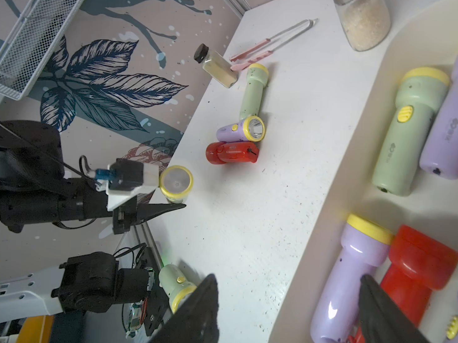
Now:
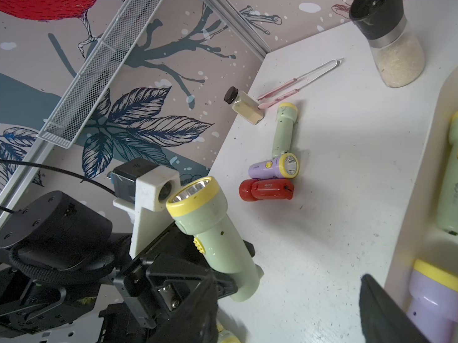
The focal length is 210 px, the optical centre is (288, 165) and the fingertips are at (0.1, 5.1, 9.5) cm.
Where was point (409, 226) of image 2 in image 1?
[345, 183]
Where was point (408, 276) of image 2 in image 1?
[341, 229]
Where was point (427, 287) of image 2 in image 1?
[353, 237]
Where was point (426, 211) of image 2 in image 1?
[365, 170]
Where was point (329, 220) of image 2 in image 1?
[286, 182]
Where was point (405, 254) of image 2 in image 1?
[339, 209]
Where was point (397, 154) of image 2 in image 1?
[350, 118]
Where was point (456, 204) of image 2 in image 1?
[389, 163]
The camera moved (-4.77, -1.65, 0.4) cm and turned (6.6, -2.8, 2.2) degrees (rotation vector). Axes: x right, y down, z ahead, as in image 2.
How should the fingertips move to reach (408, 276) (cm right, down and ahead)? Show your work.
Match in image 1: (341, 229)
Lens distortion: small
Corrected for the turn = (341, 229) rotated by (-6.6, 2.8, -2.2) degrees = (358, 255)
Shift in x = 358 - 408 = -50 px
Pixels from centre = 358 - 288 = 70 px
Depth = (focal length * move right - pixels from centre * move ahead) / shift = (210 * (-4.77) - 70 * 0.4) / (-50) = (-1001.7 - 28) / (-50) = -1029.7 / (-50) = 20.6 cm
Right of the camera: about 11.8 cm
Down from the camera: about 10.2 cm
Offset = (right, down, depth) - fingertips = (11.8, 10.2, 20.6) - (0.1, 5.1, 9.5) = (11.7, 5.1, 11.1) cm
Would the fingertips close on that exact spot? no
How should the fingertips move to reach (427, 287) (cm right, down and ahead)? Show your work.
Match in image 1: (353, 237)
Lens distortion: small
Corrected for the turn = (353, 237) rotated by (-6.6, 2.8, -2.2) degrees = (371, 264)
Shift in x = 371 - 427 = -56 px
Pixels from centre = 371 - 288 = 83 px
Depth = (focal length * move right - pixels from centre * move ahead) / shift = (210 * (-4.77) - 83 * 0.4) / (-56) = (-1001.7 - 33.2) / (-56) = -1034.9 / (-56) = 18.5 cm
Right of the camera: about 12.4 cm
Down from the camera: about 10.1 cm
Offset = (right, down, depth) - fingertips = (12.4, 10.1, 18.5) - (0.1, 5.1, 9.5) = (12.3, 5.0, 9.0) cm
Would the fingertips close on that exact spot? no
